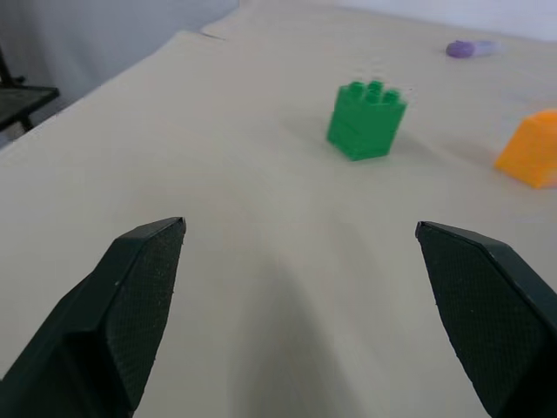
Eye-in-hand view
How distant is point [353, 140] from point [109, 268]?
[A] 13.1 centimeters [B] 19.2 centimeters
[B] 19.2 centimeters

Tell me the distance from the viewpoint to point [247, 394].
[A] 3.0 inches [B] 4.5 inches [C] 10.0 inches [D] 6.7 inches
[B] 4.5 inches

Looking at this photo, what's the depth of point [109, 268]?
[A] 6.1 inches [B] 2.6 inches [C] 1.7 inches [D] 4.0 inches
[B] 2.6 inches

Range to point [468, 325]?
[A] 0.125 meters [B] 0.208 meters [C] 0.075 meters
[C] 0.075 meters

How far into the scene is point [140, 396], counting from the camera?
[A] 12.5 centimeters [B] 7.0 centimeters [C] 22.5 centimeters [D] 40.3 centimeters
[B] 7.0 centimeters

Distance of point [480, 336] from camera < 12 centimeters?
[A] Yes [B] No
[A] Yes

